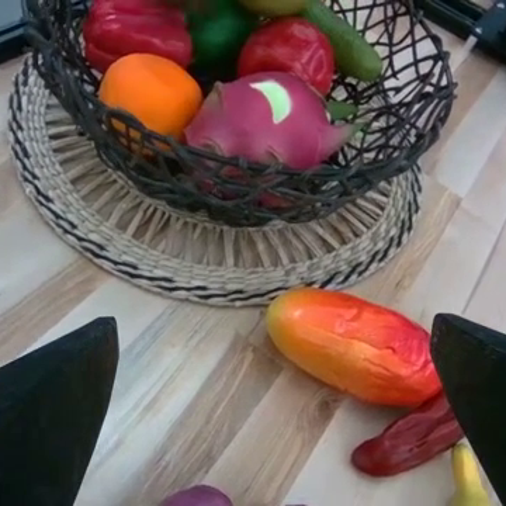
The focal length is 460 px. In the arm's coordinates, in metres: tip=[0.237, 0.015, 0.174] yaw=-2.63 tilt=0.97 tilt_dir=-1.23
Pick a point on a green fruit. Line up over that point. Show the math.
Green fruit: pixel (359, 61)
Spot straight below the gripper: (173, 470)
Gap right in the picture ≈ 0.131 m
Gap up in the picture ≈ 0.331 m
Picture right, in the arm's axes = (cos(yaw), sin(yaw)) = (cos(-2.63), sin(-2.63)) = (-0.872, -0.490)
Picture up, in the arm's axes = (-sin(yaw), cos(yaw)) = (0.490, -0.872)
Move = gap right * picture right + gap up * picture up = 0.131 * (-0.872, -0.490) + 0.331 * (0.490, -0.872) = (0.048, -0.353) m
Target = tip + move = (0.237, 0.015) + (0.048, -0.353) = (0.285, -0.338) m
Length of the move = sqrt(0.048^2 + (-0.353)^2) = 0.356 m
Lined up before the move (within 0.02 m)? 0.356 >= 0.02, so no
